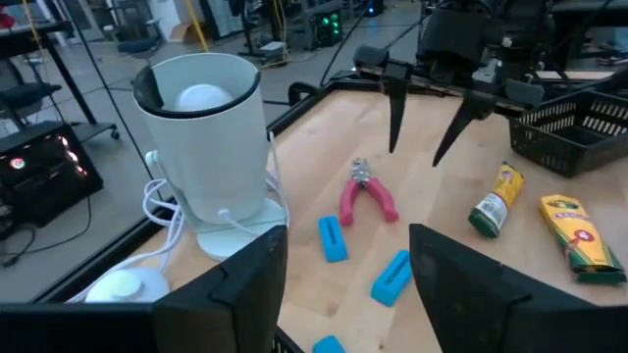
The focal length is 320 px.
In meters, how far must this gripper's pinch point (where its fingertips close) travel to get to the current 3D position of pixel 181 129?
0.186

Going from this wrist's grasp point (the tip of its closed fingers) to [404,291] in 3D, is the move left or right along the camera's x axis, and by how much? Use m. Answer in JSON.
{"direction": "right", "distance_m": 0.067}

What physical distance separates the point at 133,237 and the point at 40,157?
2.263m

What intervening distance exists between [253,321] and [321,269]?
0.824 ft

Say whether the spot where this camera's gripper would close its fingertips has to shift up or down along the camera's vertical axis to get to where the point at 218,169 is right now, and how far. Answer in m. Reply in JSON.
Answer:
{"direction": "up", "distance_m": 0.029}

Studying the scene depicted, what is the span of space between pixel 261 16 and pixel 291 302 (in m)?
4.956

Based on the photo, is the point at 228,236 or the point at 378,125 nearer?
the point at 228,236

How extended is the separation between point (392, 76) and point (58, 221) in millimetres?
2495

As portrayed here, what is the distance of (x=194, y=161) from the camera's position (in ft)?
0.884

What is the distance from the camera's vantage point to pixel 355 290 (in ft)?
0.944

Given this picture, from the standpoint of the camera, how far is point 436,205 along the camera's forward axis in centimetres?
37.1

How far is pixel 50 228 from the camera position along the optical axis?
78.20 inches

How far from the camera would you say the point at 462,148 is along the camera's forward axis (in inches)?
18.38

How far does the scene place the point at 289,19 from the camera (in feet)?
15.428

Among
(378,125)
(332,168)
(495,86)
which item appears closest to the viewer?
(495,86)

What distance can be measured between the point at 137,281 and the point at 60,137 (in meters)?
2.422

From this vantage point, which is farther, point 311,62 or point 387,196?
point 311,62

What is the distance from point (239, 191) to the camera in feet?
1.031

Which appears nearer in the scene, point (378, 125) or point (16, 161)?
point (378, 125)

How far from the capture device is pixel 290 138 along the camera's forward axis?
0.567 meters

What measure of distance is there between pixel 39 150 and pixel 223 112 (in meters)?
2.437

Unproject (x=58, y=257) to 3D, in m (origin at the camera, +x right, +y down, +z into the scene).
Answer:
(-1.438, 0.430, 1.749)

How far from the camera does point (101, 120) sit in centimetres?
342.4

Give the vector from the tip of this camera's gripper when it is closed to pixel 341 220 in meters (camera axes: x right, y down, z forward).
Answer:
(0.018, 0.026, 0.247)

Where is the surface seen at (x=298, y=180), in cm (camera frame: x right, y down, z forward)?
(-2.5, 0.1, 45.3)

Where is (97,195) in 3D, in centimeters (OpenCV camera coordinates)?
(-157.7, 11.1, 226.7)

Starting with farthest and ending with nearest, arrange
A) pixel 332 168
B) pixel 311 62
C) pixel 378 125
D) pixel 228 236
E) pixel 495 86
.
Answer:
pixel 311 62 → pixel 378 125 → pixel 332 168 → pixel 228 236 → pixel 495 86
